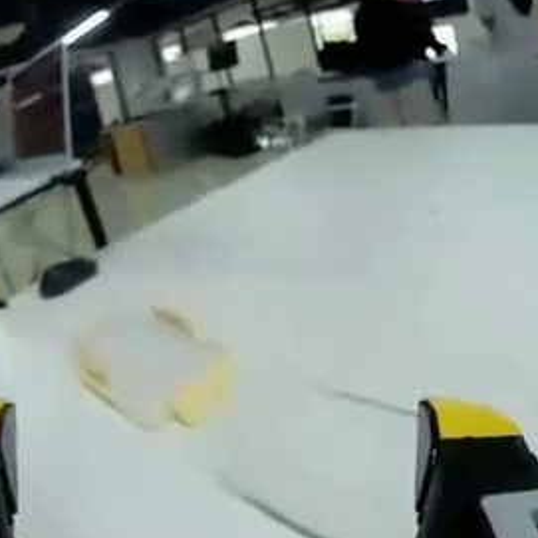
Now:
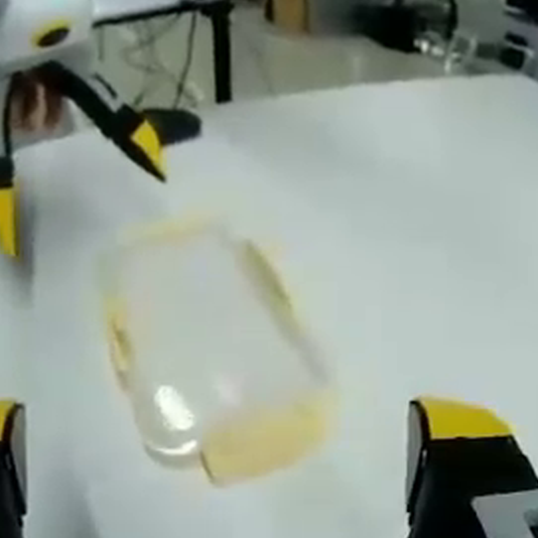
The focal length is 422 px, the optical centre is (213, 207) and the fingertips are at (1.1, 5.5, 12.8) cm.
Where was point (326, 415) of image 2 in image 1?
[235, 372]
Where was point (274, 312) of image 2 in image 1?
[189, 338]
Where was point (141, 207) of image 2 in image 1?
[80, 321]
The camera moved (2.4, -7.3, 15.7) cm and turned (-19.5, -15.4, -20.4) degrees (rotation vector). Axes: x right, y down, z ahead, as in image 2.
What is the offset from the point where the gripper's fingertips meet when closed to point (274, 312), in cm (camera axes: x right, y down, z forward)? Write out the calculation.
Match in image 1: (189, 338)
Lens distortion: small
Corrected for the turn = (189, 338) rotated by (19.5, 15.4, 20.4) degrees = (283, 197)
Parallax in y = 197 - 312 = -115 px
Pixels from centre = 197 - 207 = -10 px
Depth = (focal length * move down - pixels from centre * move ahead) / parallax = (422 * (-7.3) - (-10) * 15.7) / (-115) = (-3080.6 - (-157)) / (-115) = -2923.6 / (-115) = 25.4 cm
Right of the camera ≈ 3.8 cm
Down from the camera ≈ 6.5 cm
Offset = (right, down, depth) - fingertips = (3.8, 6.5, 25.4) - (1.1, 5.5, 12.8) = (2.7, 1.0, 12.6) cm
Would the fingertips close on that exact spot? no
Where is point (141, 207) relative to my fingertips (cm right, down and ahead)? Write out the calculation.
Match in image 1: (80, 321)
Lens distortion: too large to triangulate
Depth ≈ 36.8 cm
Right of the camera = (x - centre x) * depth / focal length = (141 - 213) * 36.8 / 422 = -6.3 cm
Down from the camera = (y - centre y) * depth / focal length = (207 - 207) * 36.8 / 422 = 0.0 cm
Offset = (right, down, depth) - fingertips = (-6.3, 0.0, 36.8) - (1.1, 5.5, 12.8) = (-7.4, -5.5, 24.0) cm
Would the fingertips close on that exact spot? no
